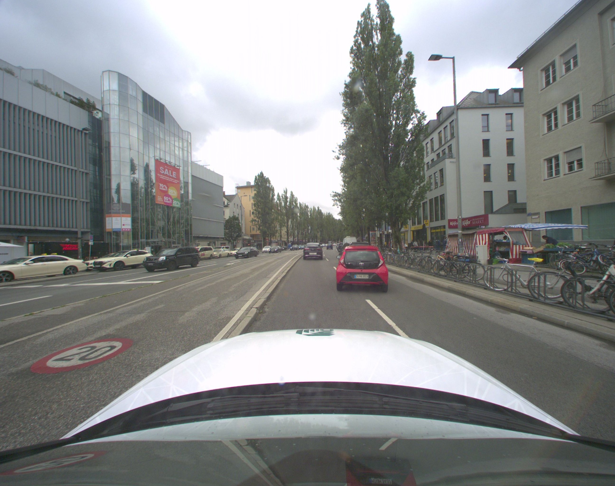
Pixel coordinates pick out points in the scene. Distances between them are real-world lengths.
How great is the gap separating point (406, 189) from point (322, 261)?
12.4 meters

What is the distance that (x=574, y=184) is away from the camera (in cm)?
1779

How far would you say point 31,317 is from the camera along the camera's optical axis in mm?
4957

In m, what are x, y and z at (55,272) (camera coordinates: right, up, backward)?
(-16.19, -1.92, -14.56)

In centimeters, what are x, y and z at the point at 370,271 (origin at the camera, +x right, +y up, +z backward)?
(177, -88, -696)

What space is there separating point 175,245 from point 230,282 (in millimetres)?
36280

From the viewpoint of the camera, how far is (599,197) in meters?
16.2

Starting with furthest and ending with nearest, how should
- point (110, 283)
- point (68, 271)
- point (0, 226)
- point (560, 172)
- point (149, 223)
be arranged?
point (149, 223)
point (0, 226)
point (560, 172)
point (68, 271)
point (110, 283)

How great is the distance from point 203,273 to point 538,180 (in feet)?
92.9

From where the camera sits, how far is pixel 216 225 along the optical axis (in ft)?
192

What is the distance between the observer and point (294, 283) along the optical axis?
8.87 m

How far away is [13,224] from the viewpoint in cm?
2473

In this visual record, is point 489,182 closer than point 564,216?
No

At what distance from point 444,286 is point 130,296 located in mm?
9880

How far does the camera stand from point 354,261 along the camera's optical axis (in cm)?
711

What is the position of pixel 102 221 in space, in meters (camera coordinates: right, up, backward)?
(-30.42, 2.91, -33.45)

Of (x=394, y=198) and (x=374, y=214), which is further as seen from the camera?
(x=374, y=214)

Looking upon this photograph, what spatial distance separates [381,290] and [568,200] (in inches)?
852

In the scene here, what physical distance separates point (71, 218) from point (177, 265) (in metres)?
25.3

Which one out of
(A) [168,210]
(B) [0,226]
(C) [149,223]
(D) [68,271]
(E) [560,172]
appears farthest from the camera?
(A) [168,210]

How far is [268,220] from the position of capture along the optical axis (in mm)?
73809

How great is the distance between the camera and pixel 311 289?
748cm
